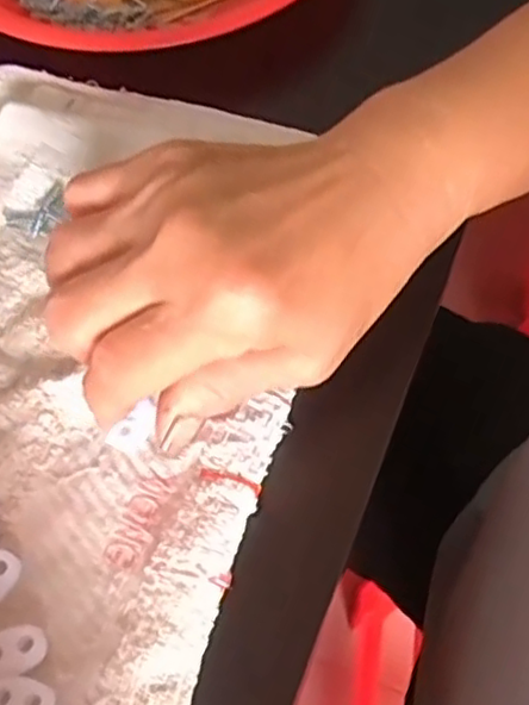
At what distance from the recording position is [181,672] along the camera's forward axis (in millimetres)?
242

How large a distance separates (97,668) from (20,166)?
21.7 cm

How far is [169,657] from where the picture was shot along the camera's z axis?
0.242 metres

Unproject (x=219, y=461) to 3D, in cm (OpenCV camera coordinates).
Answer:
(-1.6, 3.9, 27.2)

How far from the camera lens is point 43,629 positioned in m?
0.254

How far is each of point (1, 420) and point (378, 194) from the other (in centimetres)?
16.2

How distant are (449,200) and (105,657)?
0.616ft

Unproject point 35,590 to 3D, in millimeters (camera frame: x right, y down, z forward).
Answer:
(-78, 82, 261)

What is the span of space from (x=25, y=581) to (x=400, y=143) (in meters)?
0.193

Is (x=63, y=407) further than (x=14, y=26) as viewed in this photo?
No

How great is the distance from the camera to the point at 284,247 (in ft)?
0.750

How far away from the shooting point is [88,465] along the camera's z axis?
0.284 metres

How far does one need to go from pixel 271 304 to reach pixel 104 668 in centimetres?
12.9

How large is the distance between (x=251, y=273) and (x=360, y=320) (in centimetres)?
4.4

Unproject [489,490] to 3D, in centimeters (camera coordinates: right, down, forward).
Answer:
(12.4, 7.6, 41.4)

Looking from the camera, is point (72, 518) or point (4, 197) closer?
point (72, 518)

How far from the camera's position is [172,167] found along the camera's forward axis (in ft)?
0.787

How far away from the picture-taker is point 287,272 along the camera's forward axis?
0.738 ft

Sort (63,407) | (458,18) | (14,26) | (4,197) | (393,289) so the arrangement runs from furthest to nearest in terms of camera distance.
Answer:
(458,18)
(14,26)
(4,197)
(63,407)
(393,289)

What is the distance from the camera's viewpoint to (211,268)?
0.218 m

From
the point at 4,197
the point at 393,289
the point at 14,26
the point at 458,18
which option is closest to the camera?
the point at 393,289

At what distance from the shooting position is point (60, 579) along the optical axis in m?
0.263
